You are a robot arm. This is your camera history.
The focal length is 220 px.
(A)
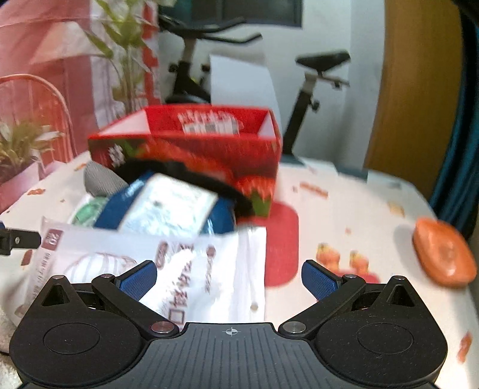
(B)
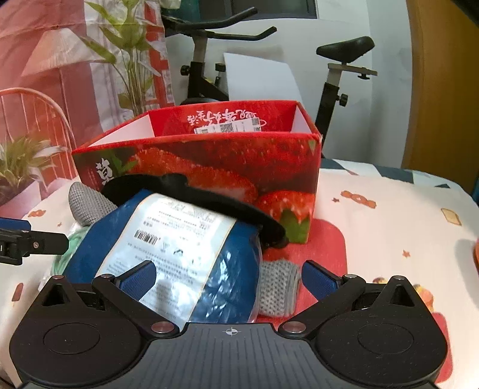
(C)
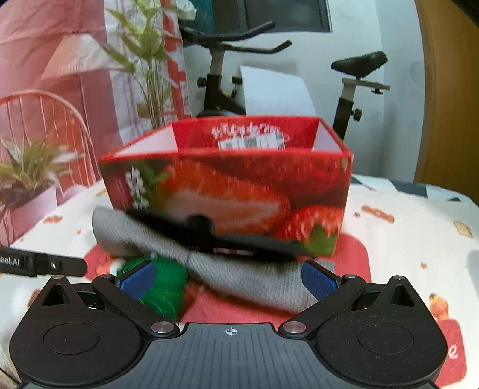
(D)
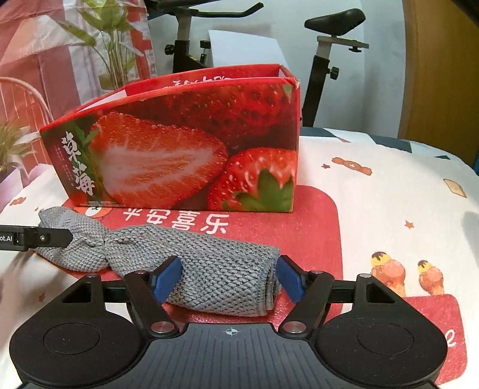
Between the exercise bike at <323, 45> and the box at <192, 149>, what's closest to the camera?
box

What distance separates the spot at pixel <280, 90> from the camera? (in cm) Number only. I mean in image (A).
108.8

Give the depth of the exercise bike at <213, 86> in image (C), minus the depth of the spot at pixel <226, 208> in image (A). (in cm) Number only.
62.5

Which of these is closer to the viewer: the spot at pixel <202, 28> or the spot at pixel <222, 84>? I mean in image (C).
spot at pixel <222, 84>

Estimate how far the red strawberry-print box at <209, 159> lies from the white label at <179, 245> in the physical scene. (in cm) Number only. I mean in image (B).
8.6

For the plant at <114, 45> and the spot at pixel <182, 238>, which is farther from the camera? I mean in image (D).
plant at <114, 45>

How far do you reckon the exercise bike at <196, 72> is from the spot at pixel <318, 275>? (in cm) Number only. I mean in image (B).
100.9

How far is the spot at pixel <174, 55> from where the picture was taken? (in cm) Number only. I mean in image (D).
79.0

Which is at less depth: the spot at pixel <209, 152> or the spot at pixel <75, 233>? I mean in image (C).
spot at pixel <209, 152>

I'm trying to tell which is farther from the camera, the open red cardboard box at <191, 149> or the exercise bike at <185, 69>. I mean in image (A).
exercise bike

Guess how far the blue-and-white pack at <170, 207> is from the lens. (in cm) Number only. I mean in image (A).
26.2

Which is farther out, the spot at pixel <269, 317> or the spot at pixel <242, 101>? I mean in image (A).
spot at pixel <242, 101>

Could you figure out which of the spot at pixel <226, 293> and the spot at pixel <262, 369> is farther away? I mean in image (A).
spot at pixel <226, 293>

